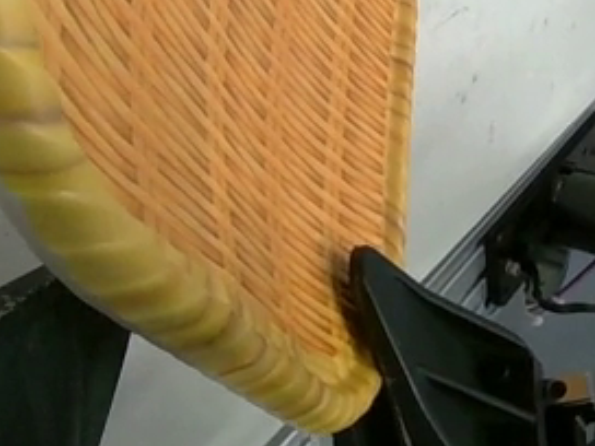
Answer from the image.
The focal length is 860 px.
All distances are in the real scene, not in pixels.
Say how far pixel (x=537, y=372) is from pixel (x=257, y=86).
Around 0.132 m.
Am I right that pixel (x=307, y=309) is closer to the camera than pixel (x=537, y=372), or not? Yes or no?
Yes.
What's the distance between pixel (x=366, y=49) and pixel (x=307, y=309)?
Around 0.082 m.
How much distance separates the camera from pixel (x=173, y=121)?
Around 0.158 m.
What is the depth value of pixel (x=257, y=86)?
Around 0.191 m.
How far away does pixel (x=366, y=49) sit from the point where this was shot?
Around 0.241 m.
